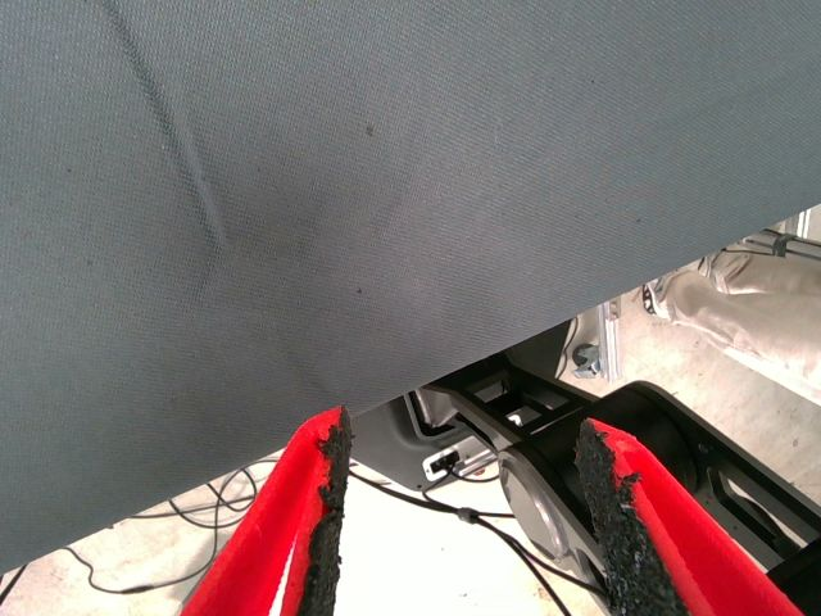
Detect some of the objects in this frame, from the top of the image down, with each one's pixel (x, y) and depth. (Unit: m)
1. black metal robot base: [502, 445]; 0.590 m
2. black cable: [467, 515]; 0.641 m

